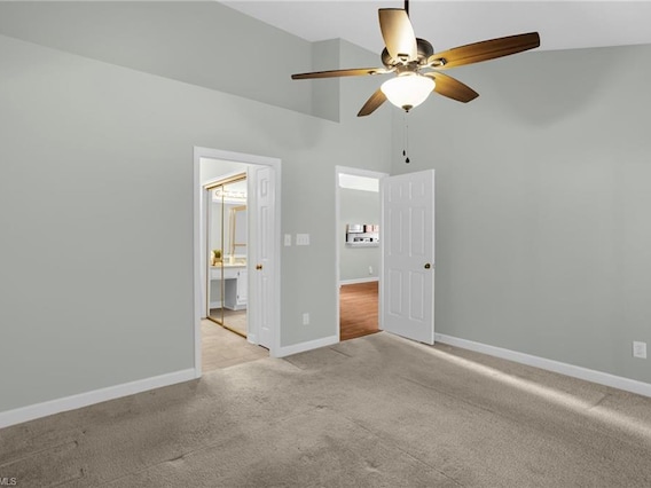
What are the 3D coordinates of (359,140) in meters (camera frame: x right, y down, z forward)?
(0.42, -1.27, 4.47)

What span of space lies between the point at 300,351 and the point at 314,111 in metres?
2.86

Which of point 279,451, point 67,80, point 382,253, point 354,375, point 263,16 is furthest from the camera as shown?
point 382,253

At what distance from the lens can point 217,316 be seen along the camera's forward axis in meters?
5.68

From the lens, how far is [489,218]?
3.86m

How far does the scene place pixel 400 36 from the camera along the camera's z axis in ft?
5.92

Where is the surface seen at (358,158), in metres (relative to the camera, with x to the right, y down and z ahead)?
(0.40, -1.05, 4.48)

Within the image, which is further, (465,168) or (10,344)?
(465,168)

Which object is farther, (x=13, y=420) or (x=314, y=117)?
(x=314, y=117)

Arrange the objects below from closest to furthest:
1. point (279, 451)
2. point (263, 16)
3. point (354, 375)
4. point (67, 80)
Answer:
point (279, 451) → point (67, 80) → point (354, 375) → point (263, 16)

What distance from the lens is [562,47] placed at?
3.22 m

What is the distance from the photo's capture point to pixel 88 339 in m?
2.80

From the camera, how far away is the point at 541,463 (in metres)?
2.06

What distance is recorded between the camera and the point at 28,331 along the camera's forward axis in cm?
258

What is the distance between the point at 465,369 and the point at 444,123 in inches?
107

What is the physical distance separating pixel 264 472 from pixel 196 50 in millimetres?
3727

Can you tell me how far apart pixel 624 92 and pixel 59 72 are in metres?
4.36

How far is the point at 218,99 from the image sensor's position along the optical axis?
3.38 m

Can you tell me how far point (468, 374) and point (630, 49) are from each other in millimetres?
3039

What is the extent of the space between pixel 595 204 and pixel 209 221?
16.2 ft

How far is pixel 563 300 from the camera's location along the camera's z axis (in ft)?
11.0

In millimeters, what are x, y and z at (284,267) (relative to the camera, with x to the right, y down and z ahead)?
(-430, 249, 3897)

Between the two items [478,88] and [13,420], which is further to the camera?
[478,88]
